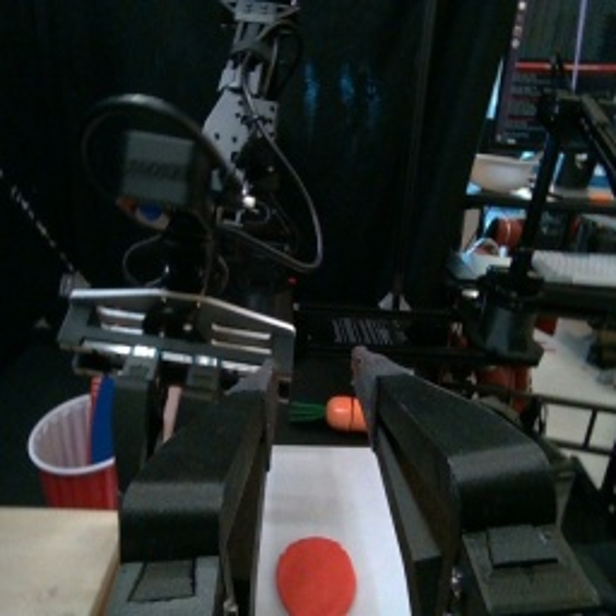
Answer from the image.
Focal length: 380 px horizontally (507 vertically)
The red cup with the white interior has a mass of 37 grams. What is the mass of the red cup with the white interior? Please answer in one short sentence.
The red cup has a mass of 37 grams.
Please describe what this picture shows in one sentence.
The picture shows a robotic workspace with a black two-fingered gripper in the foreground, a flat red rounded object on a white surface, an orange carrot-like object, a red cup, and another robotic arm in front of a dark curtain.
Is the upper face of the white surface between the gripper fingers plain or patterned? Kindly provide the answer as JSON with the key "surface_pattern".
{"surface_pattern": "plain"}
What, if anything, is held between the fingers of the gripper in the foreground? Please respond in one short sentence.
The gripper in the foreground is not holding anything.
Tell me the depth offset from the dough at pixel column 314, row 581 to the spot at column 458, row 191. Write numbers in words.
thirty-nine centimetres
